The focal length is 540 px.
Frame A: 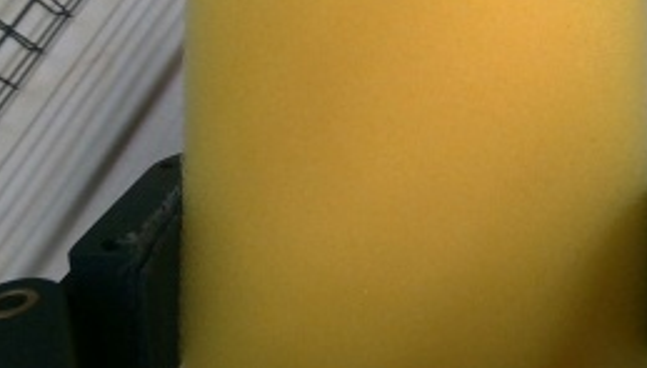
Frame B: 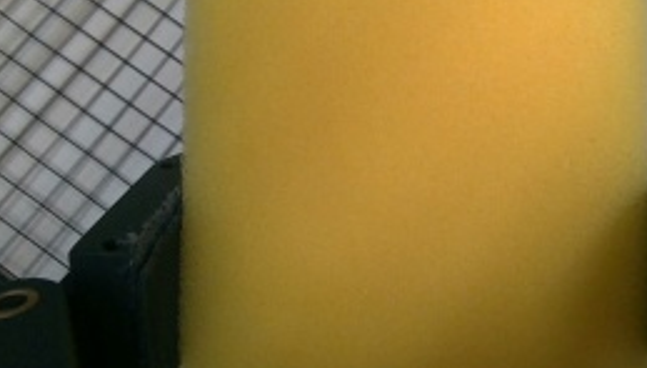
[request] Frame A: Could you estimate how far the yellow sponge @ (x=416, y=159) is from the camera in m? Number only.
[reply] 0.072
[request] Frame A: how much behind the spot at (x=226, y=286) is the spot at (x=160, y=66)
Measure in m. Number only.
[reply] 0.094
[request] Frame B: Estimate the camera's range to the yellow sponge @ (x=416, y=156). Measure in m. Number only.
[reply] 0.072
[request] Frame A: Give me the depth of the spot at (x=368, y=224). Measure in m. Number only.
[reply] 0.073
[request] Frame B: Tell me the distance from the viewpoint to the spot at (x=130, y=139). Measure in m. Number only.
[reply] 0.225
